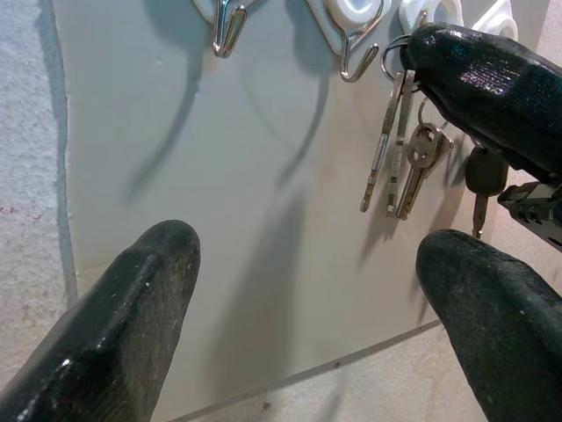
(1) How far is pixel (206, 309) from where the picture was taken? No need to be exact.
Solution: Pixel (206, 309) sits about 16cm away.
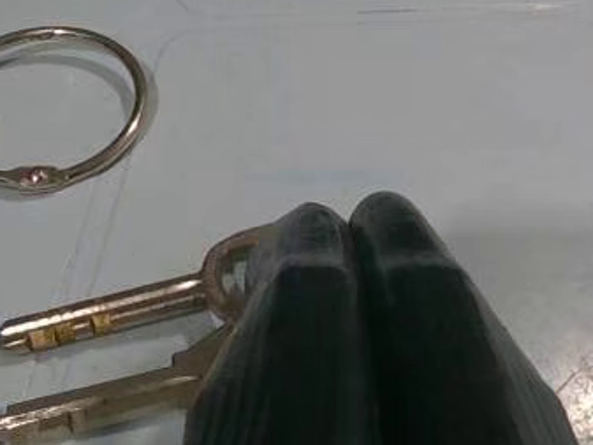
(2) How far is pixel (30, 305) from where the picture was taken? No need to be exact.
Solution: Pixel (30, 305) sits about 12cm away.
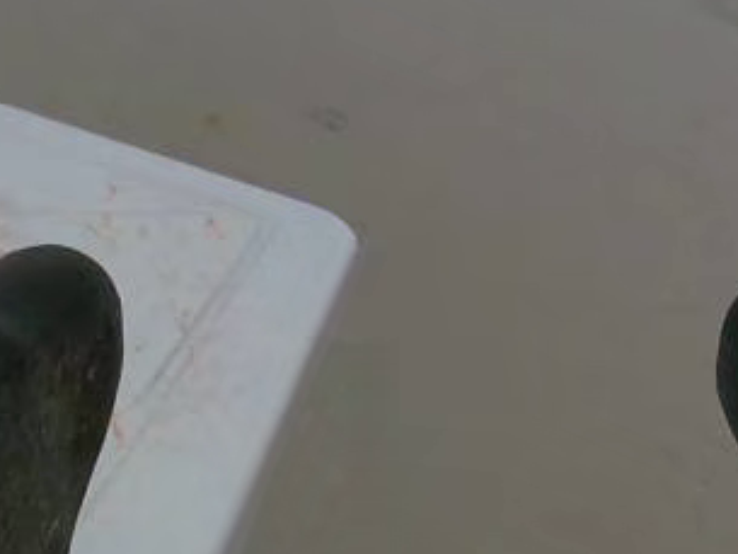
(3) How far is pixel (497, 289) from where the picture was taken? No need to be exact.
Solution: Pixel (497, 289) sits about 65cm away.
